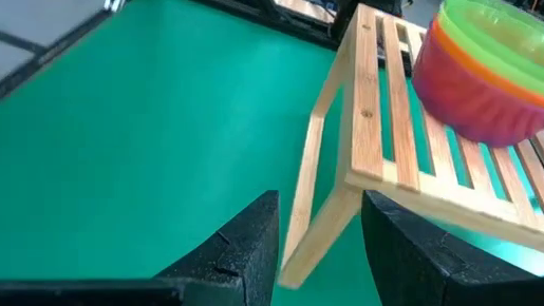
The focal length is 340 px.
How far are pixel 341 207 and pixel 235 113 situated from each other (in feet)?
0.867

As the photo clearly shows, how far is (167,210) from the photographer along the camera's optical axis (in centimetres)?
33.3

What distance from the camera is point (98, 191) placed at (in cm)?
33.1

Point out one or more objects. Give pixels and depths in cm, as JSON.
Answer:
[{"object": "plastic bowls", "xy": [504, 68], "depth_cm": 19.8}, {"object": "shelf", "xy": [367, 136], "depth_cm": 22.1}]

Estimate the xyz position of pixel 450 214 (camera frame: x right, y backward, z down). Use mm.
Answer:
(108, -200, 37)

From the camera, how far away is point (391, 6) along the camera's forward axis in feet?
1.793

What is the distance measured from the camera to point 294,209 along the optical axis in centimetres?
36.7

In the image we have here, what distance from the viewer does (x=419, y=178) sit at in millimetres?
203

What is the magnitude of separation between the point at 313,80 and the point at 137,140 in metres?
0.291

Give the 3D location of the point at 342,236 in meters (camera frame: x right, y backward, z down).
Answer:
(0.075, -0.362, 0.089)

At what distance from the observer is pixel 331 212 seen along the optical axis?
228mm

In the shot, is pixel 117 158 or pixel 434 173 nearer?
pixel 434 173

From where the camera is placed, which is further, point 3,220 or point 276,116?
point 276,116

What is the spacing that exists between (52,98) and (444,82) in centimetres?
39.7

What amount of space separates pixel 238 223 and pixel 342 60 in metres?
0.360

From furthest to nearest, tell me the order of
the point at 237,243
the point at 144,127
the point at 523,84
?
the point at 144,127
the point at 523,84
the point at 237,243

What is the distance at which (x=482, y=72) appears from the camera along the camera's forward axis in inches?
8.17

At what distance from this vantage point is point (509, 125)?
221 mm
